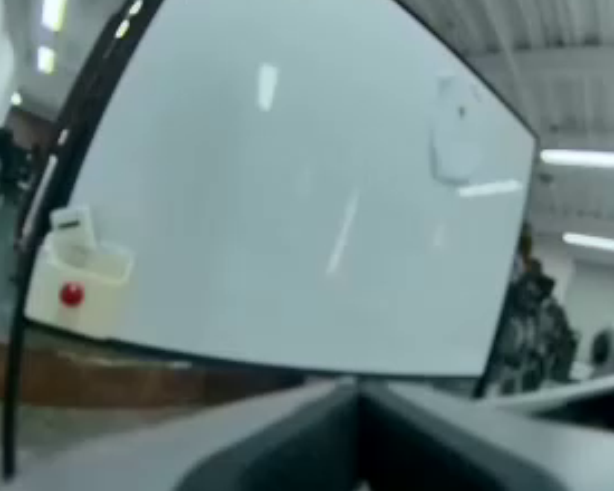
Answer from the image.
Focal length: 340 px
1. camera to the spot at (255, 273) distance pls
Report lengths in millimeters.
633 mm
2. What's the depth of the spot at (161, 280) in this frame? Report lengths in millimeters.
557 mm
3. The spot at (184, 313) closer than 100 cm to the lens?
Yes
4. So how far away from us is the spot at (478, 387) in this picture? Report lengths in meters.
1.03 m
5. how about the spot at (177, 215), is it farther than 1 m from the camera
No
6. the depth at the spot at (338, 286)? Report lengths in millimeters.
717 mm
